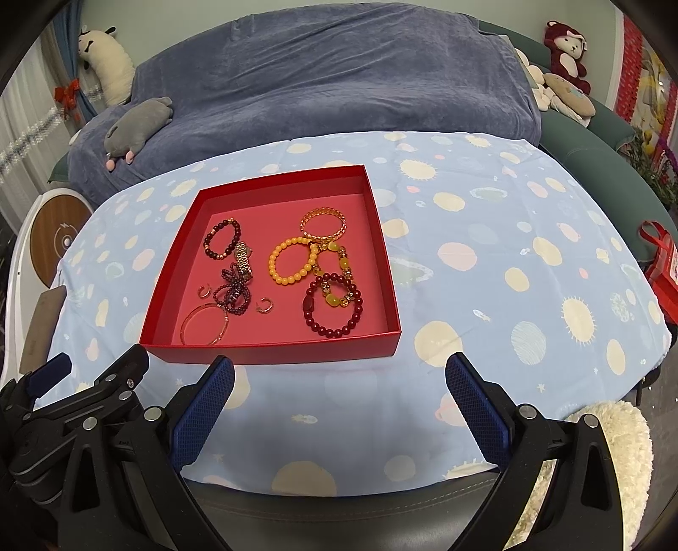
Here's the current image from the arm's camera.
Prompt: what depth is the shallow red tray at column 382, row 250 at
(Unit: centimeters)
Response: about 25.1 cm

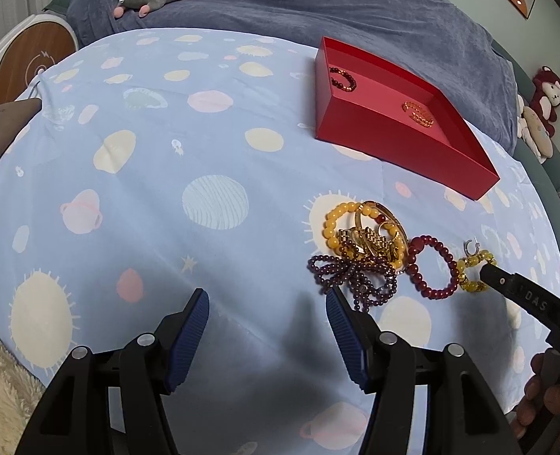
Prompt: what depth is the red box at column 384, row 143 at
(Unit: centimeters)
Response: about 20.9 cm

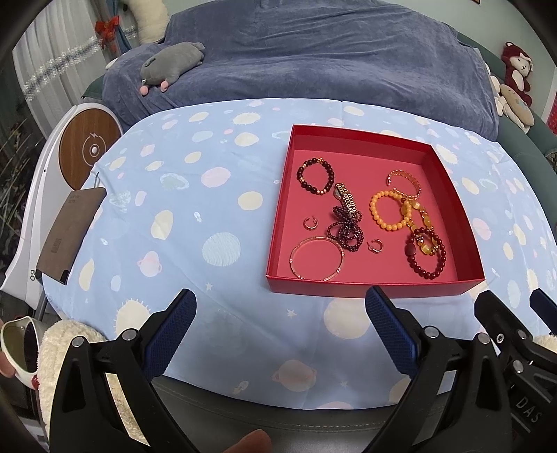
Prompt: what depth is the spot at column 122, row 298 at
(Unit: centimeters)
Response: about 20.9 cm

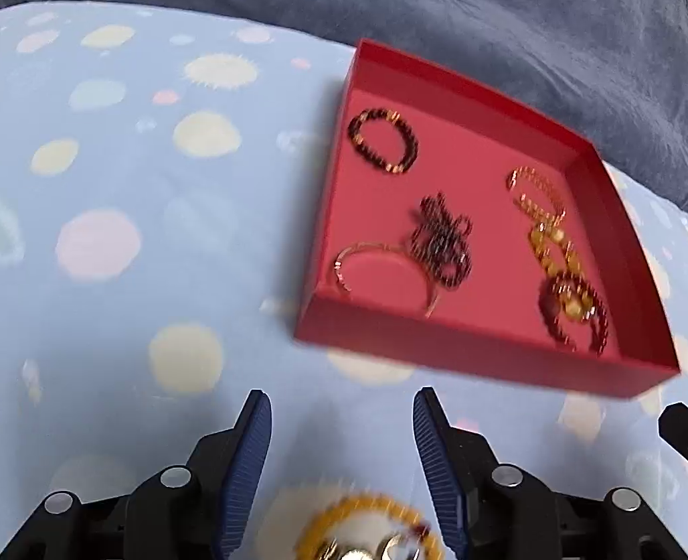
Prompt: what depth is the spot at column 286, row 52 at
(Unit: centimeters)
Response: about 33.9 cm

